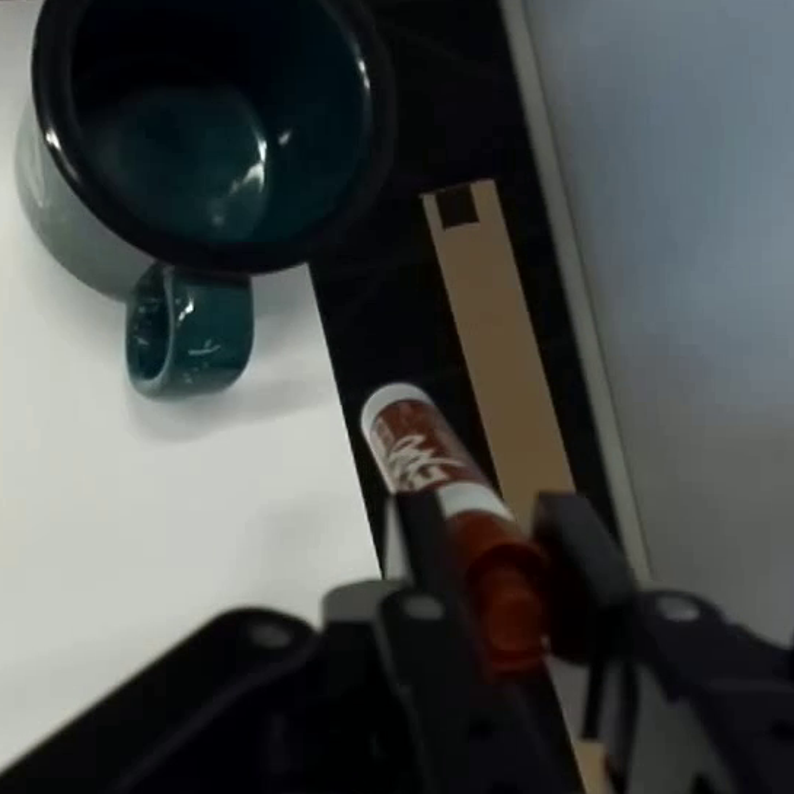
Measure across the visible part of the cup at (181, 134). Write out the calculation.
Actual size ≈ 9.6 cm
Edges: (38, 23), (324, 246)
Size in the image = √((324 − 38)² + (246 − 23)²) = 363 px
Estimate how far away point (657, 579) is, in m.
1.30
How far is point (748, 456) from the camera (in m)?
1.11
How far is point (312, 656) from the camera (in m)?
0.12
